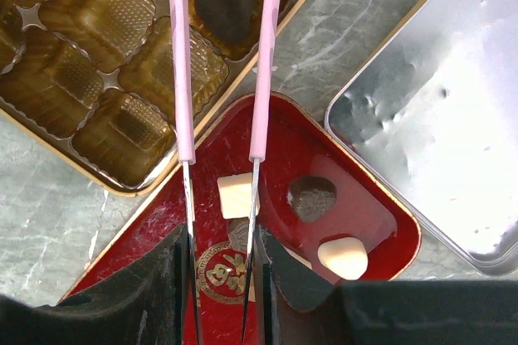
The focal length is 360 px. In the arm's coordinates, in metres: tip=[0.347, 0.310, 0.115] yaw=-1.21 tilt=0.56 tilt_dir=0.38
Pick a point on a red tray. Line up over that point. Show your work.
Red tray: pixel (368, 217)
Where the gripper would land: (231, 169)
Gap right in the image ≈ 0.099 m
Gap up in the image ≈ -0.037 m
Image right, in the arm's axes = (cos(yaw), sin(yaw)) = (cos(-1.21), sin(-1.21)) = (0.353, -0.936)
Image up, in the arm's axes = (-sin(yaw), cos(yaw)) = (0.936, 0.353)
Move = gap right × image right + gap up × image up = 0.099 × (0.353, -0.936) + (-0.037) × (0.936, 0.353) = (0.000, -0.106) m
Goal = tip + move = (0.347, 0.310) + (0.000, -0.106) = (0.347, 0.204) m
Length of the move = √(0.000² + (-0.106)²) = 0.106 m
Lined up already (within 0.02 m)? 0.106 ≥ 0.02, so no
